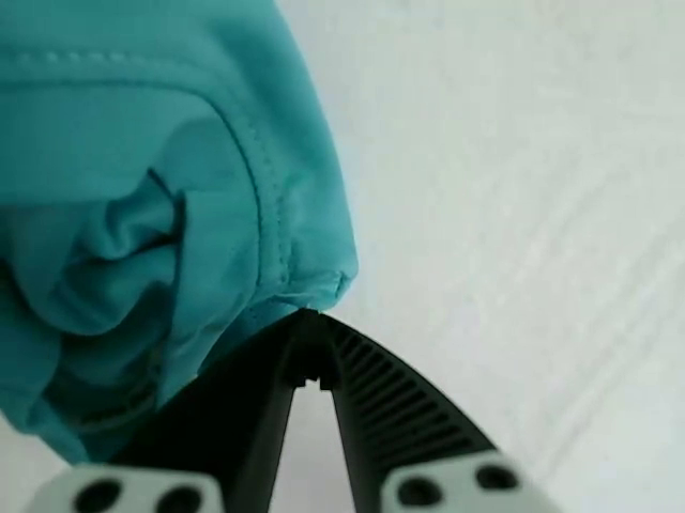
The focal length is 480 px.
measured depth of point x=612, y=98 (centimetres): 12.1
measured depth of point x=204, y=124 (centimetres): 9.9
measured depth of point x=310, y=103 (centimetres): 11.1
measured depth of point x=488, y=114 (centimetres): 12.4
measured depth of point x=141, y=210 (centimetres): 10.2
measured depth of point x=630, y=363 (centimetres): 14.9
